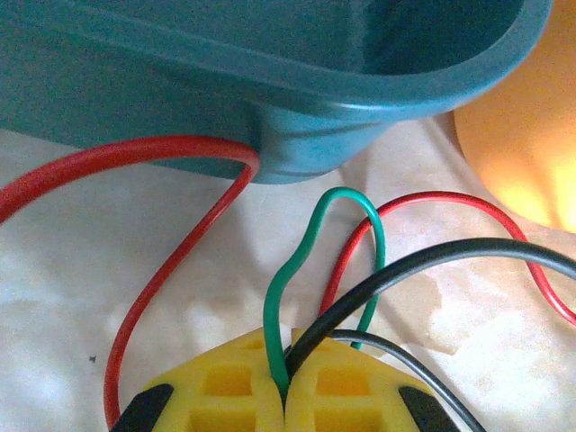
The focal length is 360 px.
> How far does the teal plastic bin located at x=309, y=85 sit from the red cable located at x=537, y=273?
0.123 m
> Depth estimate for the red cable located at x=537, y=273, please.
0.127 m
